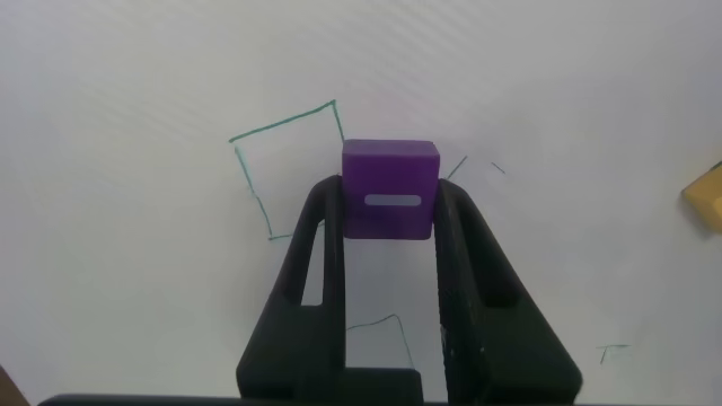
How far does the camera sit from the point at (371, 360) in centimetres?
Answer: About 20.1 cm
How much deeper does the point at (221, 358) sit in the image than the point at (26, 171) in centimetres?
Answer: About 4.5 cm
How far is the point at (563, 224) from me, looking through this camera in centimetres?
Answer: About 17.2 cm
Give an estimate of the distance between the point at (26, 171) and the point at (371, 360). Report lengths in centimetres.
Answer: About 18.3 cm
is the camera less than 7.6 cm away from the point at (80, 171)
Answer: No
Identify the one closer to the camera: the point at (218, 331) or the point at (324, 33).
Answer: The point at (324, 33)
What is the Euclidean distance between the point at (221, 358) and the point at (80, 171) in centimetres?
Answer: About 11.3 cm
